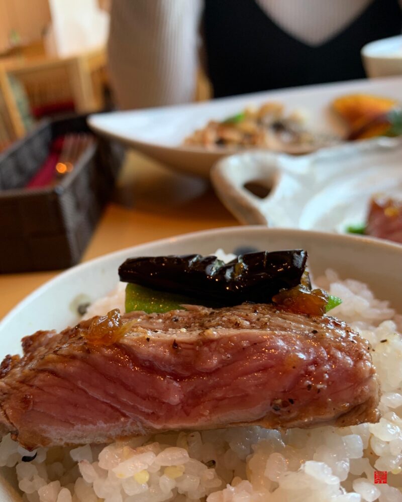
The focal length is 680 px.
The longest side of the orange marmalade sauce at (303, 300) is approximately 0.015m.
